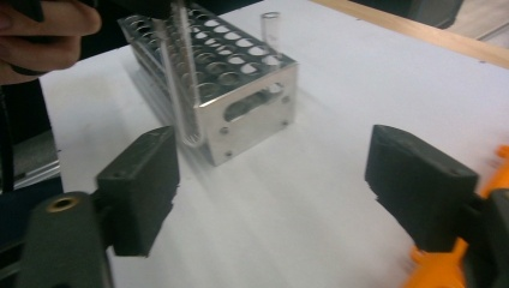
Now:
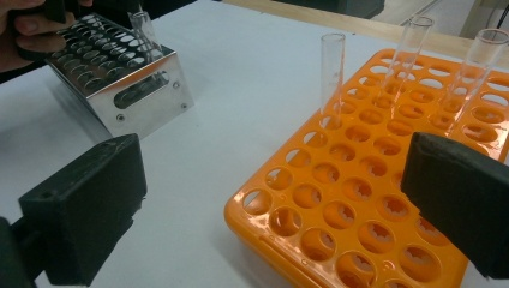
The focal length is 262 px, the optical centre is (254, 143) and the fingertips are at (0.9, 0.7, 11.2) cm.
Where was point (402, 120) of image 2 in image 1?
out of view
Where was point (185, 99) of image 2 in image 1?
[288, 115]
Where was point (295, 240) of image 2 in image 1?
out of view
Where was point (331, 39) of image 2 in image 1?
out of view
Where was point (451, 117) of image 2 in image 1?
out of view
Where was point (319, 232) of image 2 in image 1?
out of view
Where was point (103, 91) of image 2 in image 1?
[218, 100]
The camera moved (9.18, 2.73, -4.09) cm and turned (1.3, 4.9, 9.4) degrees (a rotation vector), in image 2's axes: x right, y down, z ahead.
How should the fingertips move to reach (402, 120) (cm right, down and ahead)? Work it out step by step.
Match in image 1: out of view, so can't triangulate
Depth by eye ≈ 19.9 cm
Right of the camera ≈ 11.4 cm
Down from the camera ≈ -1.8 cm
From the fingertips = (right, down, depth) - fingertips = (11.4, -1.8, 19.9) - (0.9, 0.7, 11.2) = (10.5, -2.5, 8.7) cm
Between the fingers? no
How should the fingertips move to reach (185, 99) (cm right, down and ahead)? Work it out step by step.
Match in image 1: (288, 115)
Lens distortion: small
With the camera's turn undone = (288, 115) rotated by (-1.3, -4.9, -9.4) degrees = (261, 118)
Parallax in x = 261 - 185 = 76 px
Pixels from centre = 261 - 254 = 7 px
Depth = (focal length × move right - pixels from centre × move ahead) / parallax = (262 × 9.18 - 7 × (-4.09)) / 76 = (2405.16 - (-28.63)) / 76 = 2433.79 / 76 = 32.0 cm
Right of the camera = (x - centre x) × depth / focal length = (185 - 254) × 32.0 / 262 = -8.4 cm
Down from the camera = (y - centre y) × depth / focal length = (99 - 143) × 32.0 / 262 = -5.4 cm
From the fingertips = (right, down, depth) - fingertips = (-8.4, -5.4, 32.0) - (0.9, 0.7, 11.2) = (-9.3, -6.1, 20.8) cm
Between the fingers? no
